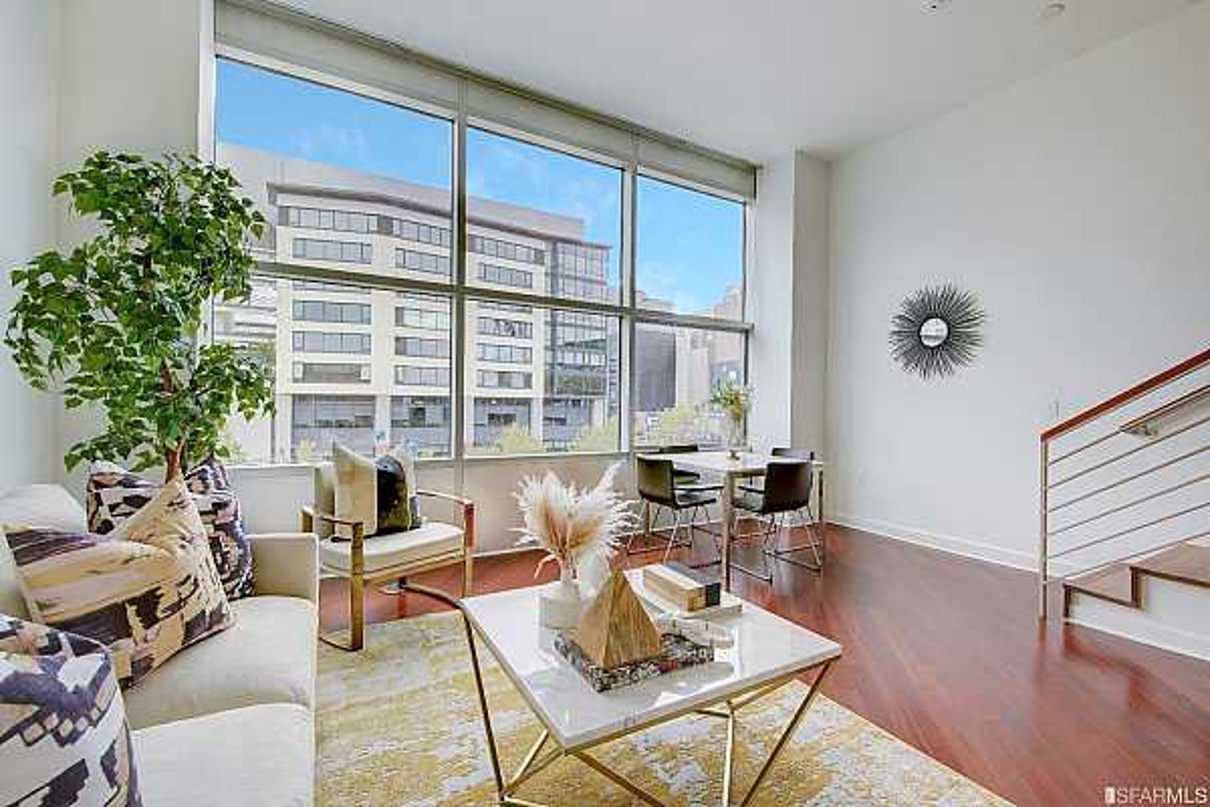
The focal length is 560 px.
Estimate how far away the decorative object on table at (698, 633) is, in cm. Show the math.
Opposite edges: (653, 622), (734, 638)
Real size ≈ 22.7 cm
Apparent size = √((734 − 653)² + (638 − 622)²) = 83 px
Depth = focal length × real size / apparent size = 560 × 22.7 / 83 = 153.2 cm
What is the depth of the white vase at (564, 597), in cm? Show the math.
Opposite edges: (563, 571), (562, 631)
Real size ≈ 17.3 cm
Apparent size = √((563 − 562)² + (631 − 571)²) = 60 px
Depth = focal length × real size / apparent size = 560 × 17.3 / 60 = 161.5 cm
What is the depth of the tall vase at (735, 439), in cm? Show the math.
Opposite edges: (736, 419), (735, 459)
Real size ≈ 31.8 cm
Apparent size = √((736 − 735)² + (459 − 419)²) = 40 px
Depth = focal length × real size / apparent size = 560 × 31.8 / 40 = 445.2 cm
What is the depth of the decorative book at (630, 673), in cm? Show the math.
Opposite edges: (558, 653), (714, 651)
Real size ≈ 39.1 cm
Apparent size = √((714 − 558)² + (653 − 651)²) = 156 px
Depth = focal length × real size / apparent size = 560 × 39.1 / 156 = 140.4 cm
